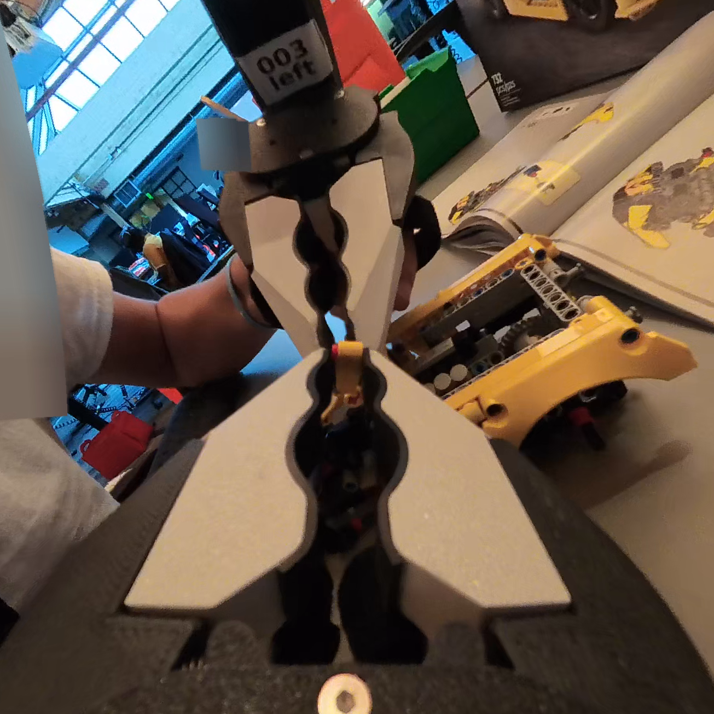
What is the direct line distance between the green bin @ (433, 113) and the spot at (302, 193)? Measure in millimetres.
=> 432 millimetres
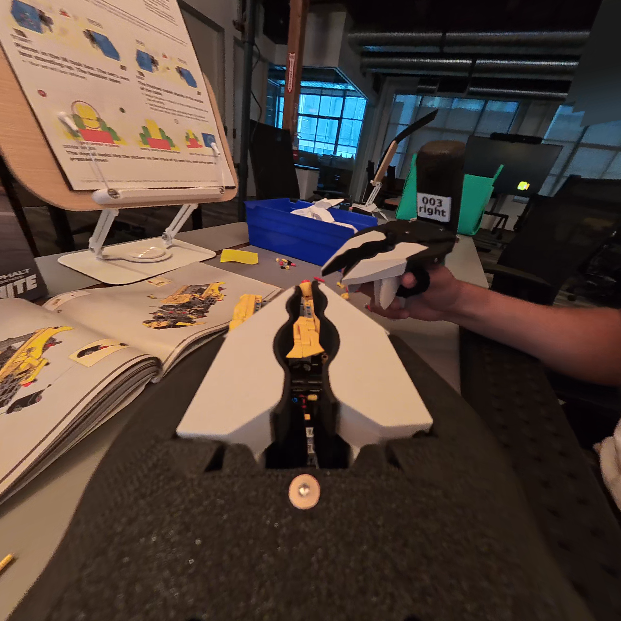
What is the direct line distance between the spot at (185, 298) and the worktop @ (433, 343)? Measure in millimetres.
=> 377 millimetres
